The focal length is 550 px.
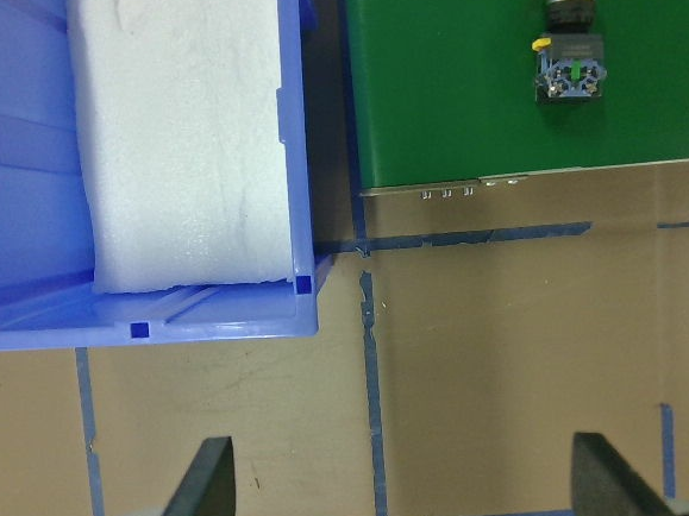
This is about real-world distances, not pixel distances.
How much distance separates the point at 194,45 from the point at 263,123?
0.076 meters

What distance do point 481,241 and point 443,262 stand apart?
3.4cm

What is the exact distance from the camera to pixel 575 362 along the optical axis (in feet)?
1.467

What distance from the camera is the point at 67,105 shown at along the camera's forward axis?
16.14 inches

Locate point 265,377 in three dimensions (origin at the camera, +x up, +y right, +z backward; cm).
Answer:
(-9.9, -6.5, -45.8)

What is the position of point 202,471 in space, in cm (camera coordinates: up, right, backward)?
(-4.9, -3.2, -12.8)

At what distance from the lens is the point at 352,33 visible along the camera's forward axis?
36.3 cm

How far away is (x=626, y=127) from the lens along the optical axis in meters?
0.356

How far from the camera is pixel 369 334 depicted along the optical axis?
452 millimetres

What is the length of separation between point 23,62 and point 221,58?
129 mm

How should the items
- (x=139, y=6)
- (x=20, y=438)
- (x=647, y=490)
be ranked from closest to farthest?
(x=647, y=490)
(x=139, y=6)
(x=20, y=438)

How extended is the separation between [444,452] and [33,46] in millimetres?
432

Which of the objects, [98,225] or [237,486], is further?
[237,486]

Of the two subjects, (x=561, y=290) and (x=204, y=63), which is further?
(x=561, y=290)

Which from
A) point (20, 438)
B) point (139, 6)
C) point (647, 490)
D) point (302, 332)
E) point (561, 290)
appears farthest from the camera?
point (20, 438)

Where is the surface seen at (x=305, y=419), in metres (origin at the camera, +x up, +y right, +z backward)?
(-0.134, -0.032, -0.460)

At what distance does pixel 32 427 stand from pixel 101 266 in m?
0.165

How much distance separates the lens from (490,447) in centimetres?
45.6

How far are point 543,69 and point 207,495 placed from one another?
32.3 cm

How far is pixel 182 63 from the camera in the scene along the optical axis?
407mm

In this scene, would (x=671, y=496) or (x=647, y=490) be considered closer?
(x=647, y=490)

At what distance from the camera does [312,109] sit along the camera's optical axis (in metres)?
0.436

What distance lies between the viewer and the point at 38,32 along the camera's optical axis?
381 millimetres
